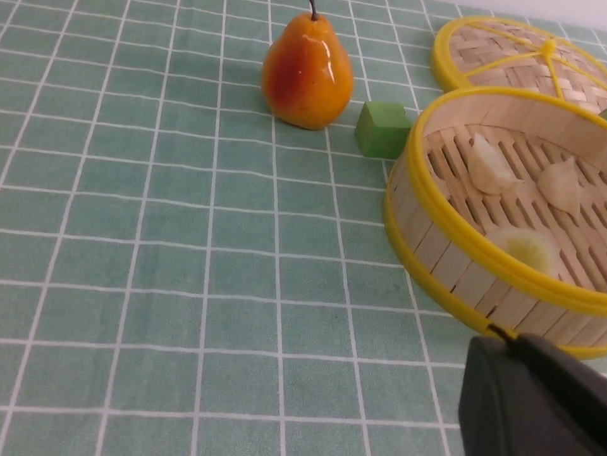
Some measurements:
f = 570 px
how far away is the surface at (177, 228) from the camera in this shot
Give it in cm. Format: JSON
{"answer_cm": 39.5}

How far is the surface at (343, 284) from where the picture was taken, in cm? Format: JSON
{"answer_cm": 39.3}

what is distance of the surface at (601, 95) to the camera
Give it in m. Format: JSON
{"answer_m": 0.608}

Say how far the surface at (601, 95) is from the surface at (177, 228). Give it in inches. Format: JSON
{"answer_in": 18.5}

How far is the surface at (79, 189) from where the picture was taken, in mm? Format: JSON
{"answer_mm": 401}

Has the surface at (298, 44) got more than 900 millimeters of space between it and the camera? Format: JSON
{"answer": false}

